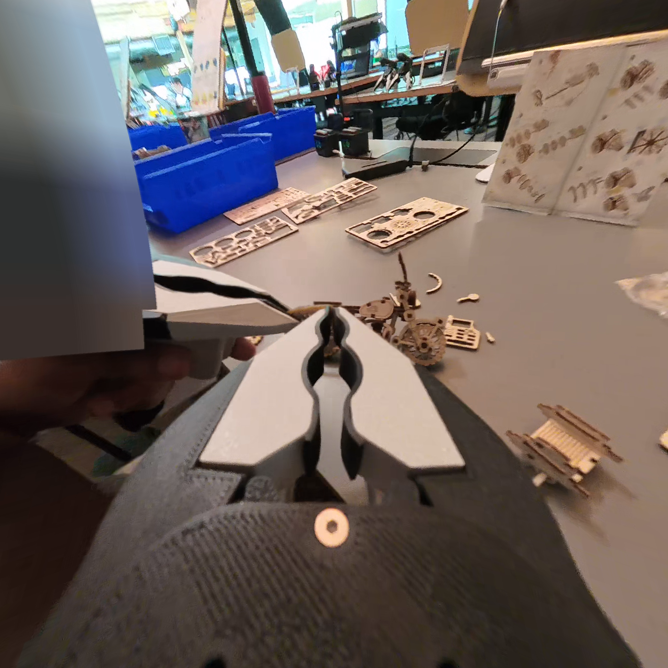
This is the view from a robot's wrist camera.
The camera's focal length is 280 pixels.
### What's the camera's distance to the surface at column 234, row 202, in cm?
I'd estimate 59.8 cm.

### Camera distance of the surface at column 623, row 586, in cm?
It's about 12.7 cm away.

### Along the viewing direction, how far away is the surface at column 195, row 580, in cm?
The depth is 4.4 cm.

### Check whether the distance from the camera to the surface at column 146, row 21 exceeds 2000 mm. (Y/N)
Y

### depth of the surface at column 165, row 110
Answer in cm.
I'd estimate 426.9 cm.

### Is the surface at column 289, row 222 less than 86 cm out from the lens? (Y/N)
Y

